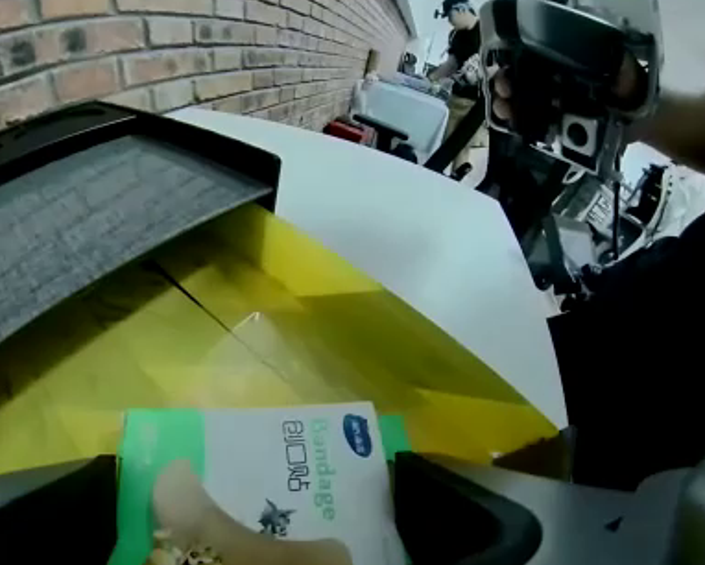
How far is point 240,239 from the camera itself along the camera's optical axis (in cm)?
17.0

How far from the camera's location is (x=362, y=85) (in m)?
1.745

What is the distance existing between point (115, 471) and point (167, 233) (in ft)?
0.314

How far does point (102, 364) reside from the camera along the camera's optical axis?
3.80 inches

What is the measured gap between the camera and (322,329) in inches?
6.25

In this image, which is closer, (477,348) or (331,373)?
(331,373)

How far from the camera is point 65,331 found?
0.097 meters

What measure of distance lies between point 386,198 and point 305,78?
96.7 cm

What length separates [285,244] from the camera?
15.3 cm

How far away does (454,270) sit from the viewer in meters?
0.273

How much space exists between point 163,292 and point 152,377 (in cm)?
5.7

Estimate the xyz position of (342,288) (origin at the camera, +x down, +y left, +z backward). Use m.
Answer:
(0.003, 0.005, -0.148)

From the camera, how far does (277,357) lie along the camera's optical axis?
0.137 metres

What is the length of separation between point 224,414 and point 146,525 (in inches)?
1.90

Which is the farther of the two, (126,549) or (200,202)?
(200,202)

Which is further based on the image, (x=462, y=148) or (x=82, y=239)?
(x=462, y=148)

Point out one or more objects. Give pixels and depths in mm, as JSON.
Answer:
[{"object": "flat yellow container", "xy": [292, 318], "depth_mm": 158}]

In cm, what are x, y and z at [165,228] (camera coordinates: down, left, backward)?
(-2.6, 7.8, -10.2)
